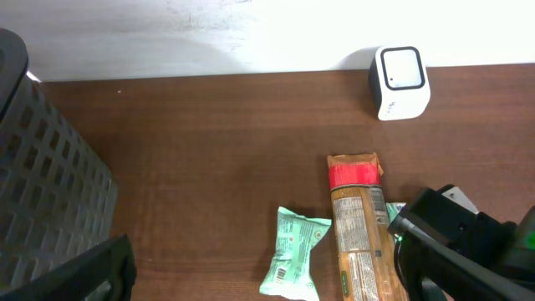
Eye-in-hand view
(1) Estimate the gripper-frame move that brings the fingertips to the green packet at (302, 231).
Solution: right: 2.0 in, down: 8.5 in, forward: 9.6 in
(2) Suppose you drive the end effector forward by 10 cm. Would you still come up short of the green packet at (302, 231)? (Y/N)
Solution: Y
